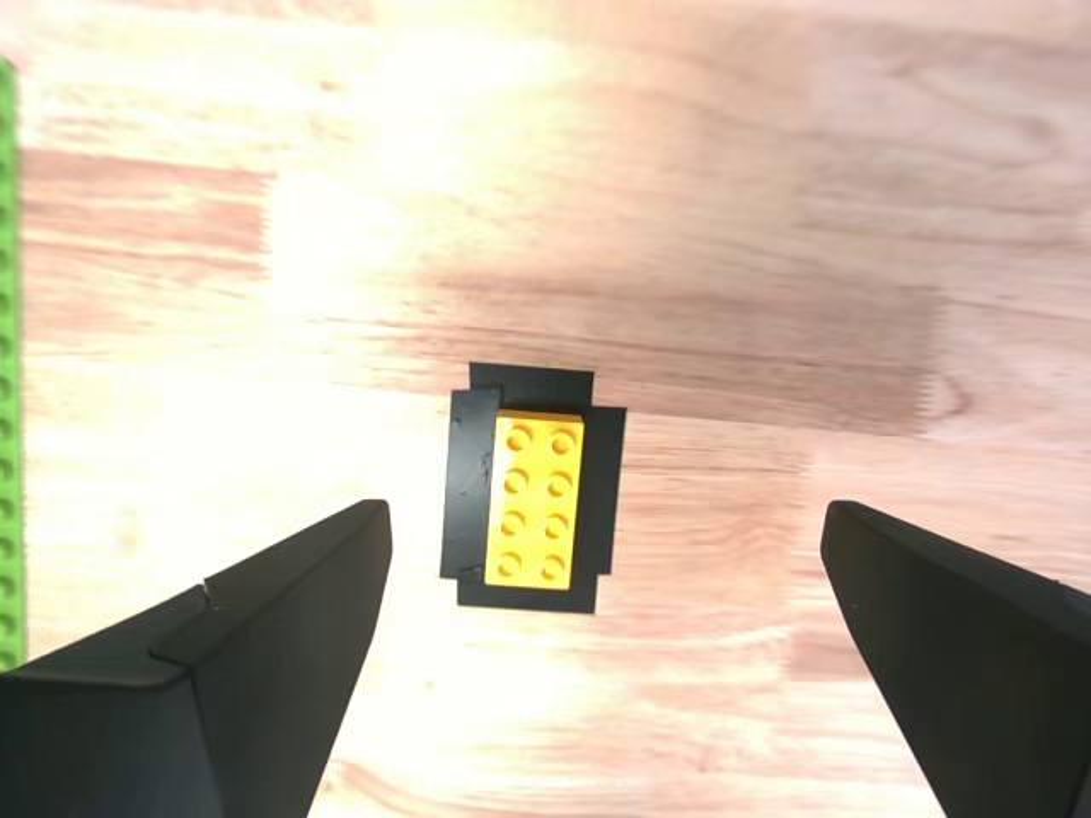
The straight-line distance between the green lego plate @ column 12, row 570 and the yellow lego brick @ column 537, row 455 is 220 mm.
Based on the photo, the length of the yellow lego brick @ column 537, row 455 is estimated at 67 mm.
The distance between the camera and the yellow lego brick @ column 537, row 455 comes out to 253 mm.
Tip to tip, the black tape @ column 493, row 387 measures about 100 mm.
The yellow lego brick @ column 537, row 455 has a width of 32 mm.
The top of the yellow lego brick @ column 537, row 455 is 25 mm above the table.
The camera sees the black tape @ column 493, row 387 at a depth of 269 mm.
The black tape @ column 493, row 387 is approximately 70 mm in width.
